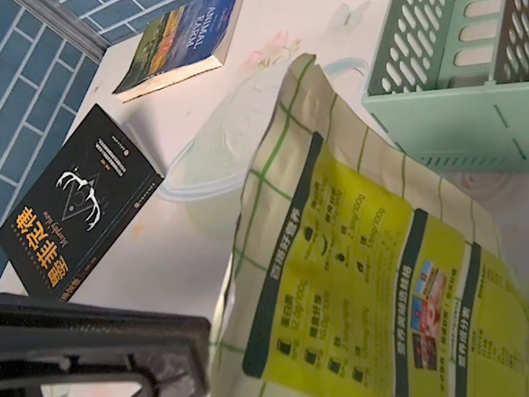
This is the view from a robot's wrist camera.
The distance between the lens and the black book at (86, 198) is 61.5 centimeters.
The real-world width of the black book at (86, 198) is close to 21.0 centimeters.
